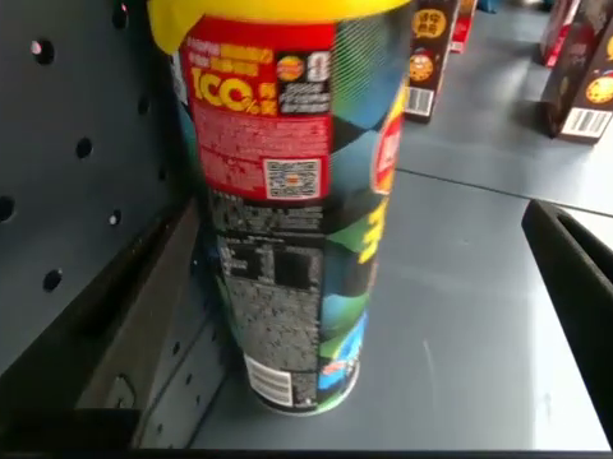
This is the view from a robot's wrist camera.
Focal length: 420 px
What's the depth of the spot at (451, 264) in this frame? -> 27.9 cm or so.
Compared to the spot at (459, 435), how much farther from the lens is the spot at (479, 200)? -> 12.9 cm.
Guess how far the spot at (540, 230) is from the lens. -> 11.0 cm from the camera.
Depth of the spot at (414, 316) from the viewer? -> Estimated at 24.9 cm.
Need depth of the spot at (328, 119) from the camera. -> About 10.2 cm.
